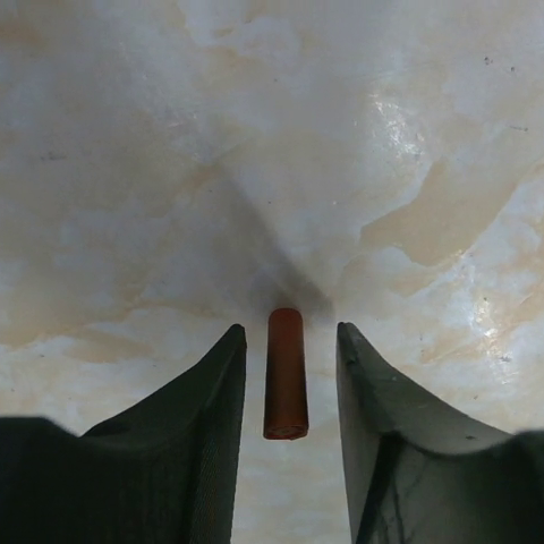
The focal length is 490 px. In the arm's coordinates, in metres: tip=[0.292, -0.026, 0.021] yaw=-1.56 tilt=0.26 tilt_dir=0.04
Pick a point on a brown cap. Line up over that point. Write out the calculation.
Brown cap: pixel (286, 396)
Spot straight below the gripper: (292, 335)
Offset right in the picture ~ -0.002 m
Offset up in the picture ~ 0.002 m
Picture right, in the arm's axes = (cos(yaw), sin(yaw)) = (cos(-1.56), sin(-1.56)) = (0.011, -1.000)
Picture up, in the arm's axes = (-sin(yaw), cos(yaw)) = (1.000, 0.011)
Move = offset right * picture right + offset up * picture up = -0.002 * (0.011, -1.000) + 0.002 * (1.000, 0.011) = (0.002, 0.002) m
Target = tip + move = (0.292, -0.026) + (0.002, 0.002) = (0.294, -0.024) m
Distance to move = sqrt(0.002**2 + 0.002**2) = 0.003 m
Lined up before moving (within 0.02 m)? 0.003 < 0.02, so yes
